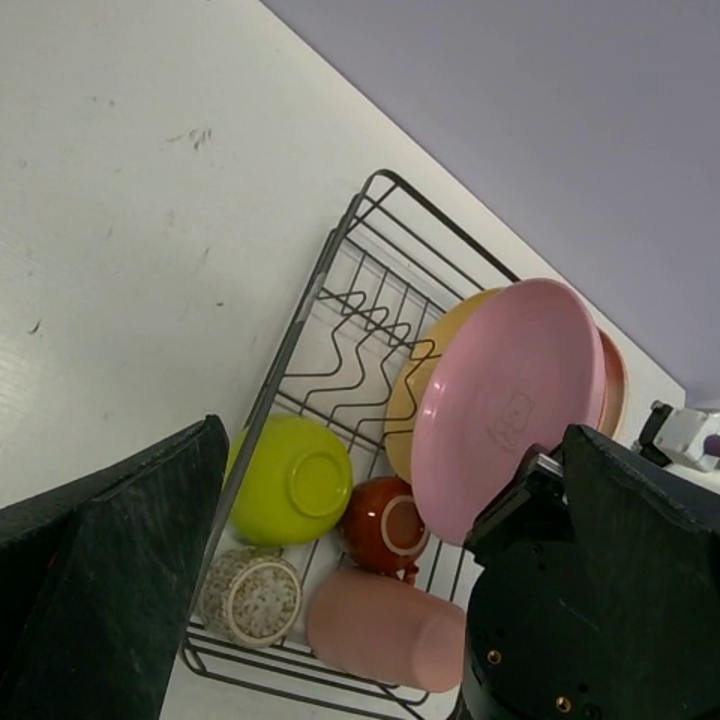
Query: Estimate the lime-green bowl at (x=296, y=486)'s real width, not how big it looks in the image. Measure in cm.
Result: ~8.2 centimetres
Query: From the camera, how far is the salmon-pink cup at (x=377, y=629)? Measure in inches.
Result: ~17.1 inches
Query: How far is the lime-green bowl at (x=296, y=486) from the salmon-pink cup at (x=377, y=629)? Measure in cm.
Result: ~12.1 centimetres
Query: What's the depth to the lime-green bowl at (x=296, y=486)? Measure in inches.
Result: ~17.3 inches
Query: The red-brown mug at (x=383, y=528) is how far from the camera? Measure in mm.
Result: ~483 millimetres
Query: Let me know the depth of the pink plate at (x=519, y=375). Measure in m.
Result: ~0.440 metres
